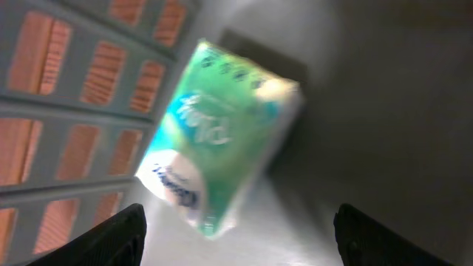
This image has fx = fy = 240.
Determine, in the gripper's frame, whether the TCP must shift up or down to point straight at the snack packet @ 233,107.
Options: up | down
up
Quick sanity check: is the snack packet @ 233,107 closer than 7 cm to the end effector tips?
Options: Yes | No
Yes
